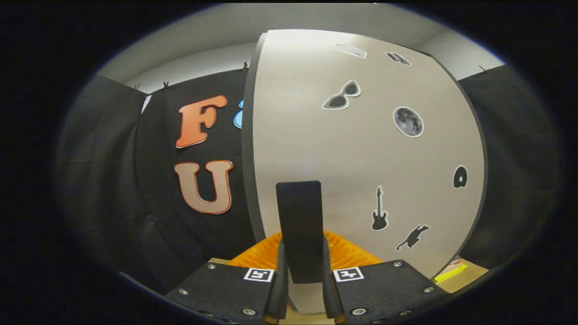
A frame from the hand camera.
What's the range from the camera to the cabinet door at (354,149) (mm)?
The camera is 165 mm from the cabinet door at (354,149).
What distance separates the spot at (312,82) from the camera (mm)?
171 mm from the camera.
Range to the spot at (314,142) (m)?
The depth is 0.168 m.
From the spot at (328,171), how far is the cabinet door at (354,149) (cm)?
About 4.1 cm, straight-line.
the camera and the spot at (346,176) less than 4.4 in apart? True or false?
False.
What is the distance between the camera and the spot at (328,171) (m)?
0.166 m from the camera.
